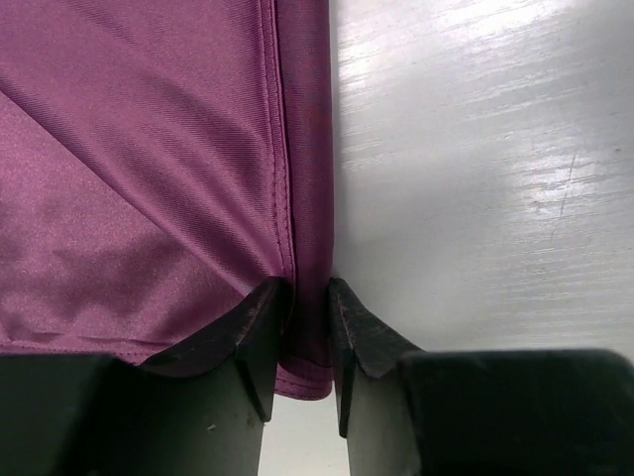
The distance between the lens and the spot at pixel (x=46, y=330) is 0.18 m.
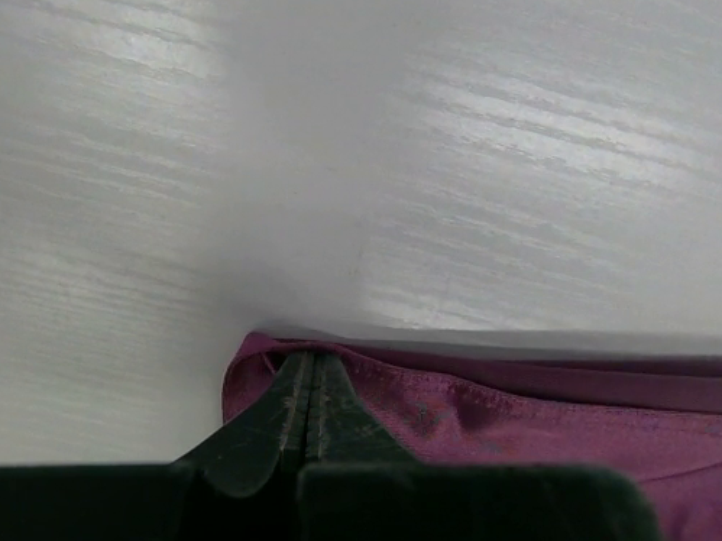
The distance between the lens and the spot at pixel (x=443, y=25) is 0.13 m.
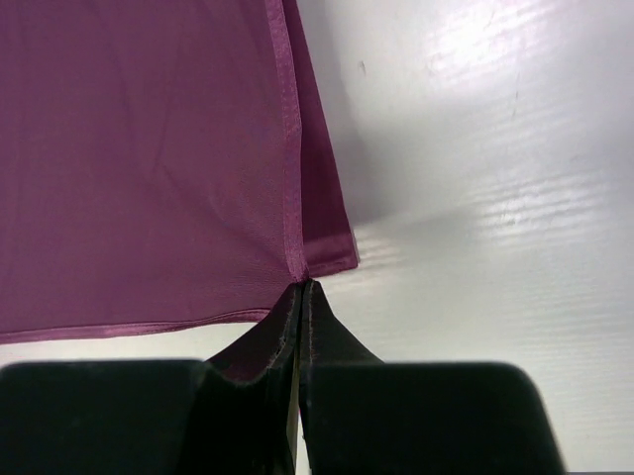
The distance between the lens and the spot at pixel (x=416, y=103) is 0.18 m.
